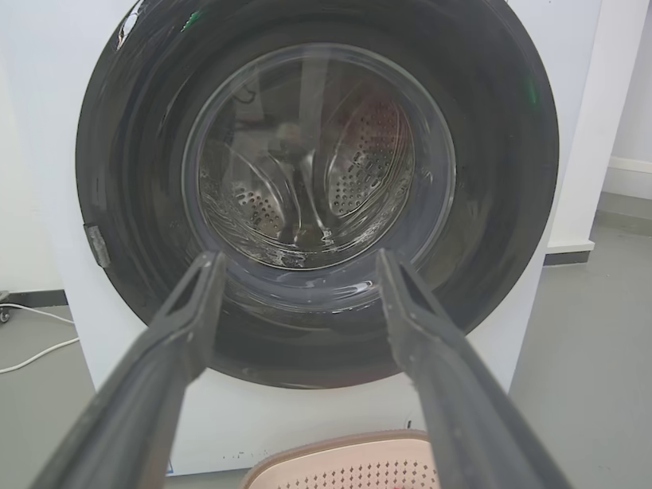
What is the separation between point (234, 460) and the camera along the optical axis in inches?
24.26

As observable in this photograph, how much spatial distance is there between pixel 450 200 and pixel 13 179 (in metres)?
1.044

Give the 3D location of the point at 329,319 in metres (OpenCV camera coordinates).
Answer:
(0.003, 0.096, 0.499)

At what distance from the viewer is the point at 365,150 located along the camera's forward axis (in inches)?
19.06

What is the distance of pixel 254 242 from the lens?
0.517m

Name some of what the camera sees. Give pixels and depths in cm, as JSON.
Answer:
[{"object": "drum", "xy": [360, 160], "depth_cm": 49.3}]

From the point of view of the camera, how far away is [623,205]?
1.678 metres

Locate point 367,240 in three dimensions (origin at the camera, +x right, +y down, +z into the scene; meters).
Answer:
(0.056, -0.006, 0.543)

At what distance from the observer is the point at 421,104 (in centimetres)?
41.9

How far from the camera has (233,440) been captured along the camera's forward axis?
59.5 centimetres

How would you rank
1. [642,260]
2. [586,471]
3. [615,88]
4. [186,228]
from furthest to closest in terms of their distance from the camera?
[642,260]
[615,88]
[586,471]
[186,228]

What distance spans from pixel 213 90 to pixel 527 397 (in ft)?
2.689

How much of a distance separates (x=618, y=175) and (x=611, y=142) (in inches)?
30.53

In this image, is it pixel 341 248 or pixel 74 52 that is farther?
pixel 341 248

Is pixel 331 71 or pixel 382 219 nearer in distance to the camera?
pixel 331 71

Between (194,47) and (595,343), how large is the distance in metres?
1.065

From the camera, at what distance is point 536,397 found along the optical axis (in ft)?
2.671

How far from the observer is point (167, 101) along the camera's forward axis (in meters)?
0.369
